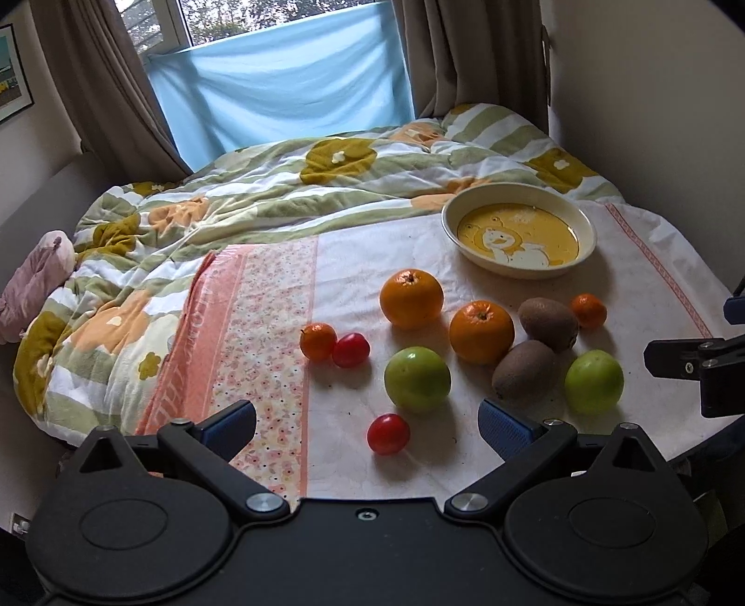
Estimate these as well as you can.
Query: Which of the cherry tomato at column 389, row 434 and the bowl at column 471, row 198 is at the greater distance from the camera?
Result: I'd go with the bowl.
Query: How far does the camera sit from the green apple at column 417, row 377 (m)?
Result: The depth is 0.257 m.
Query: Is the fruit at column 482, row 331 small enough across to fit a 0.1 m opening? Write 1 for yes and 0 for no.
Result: 1
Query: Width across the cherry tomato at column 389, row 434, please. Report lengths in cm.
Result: 3.3 cm, roughly.
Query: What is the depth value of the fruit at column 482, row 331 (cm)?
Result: It's about 27.8 cm away.
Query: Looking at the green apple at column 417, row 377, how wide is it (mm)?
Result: 52 mm wide.
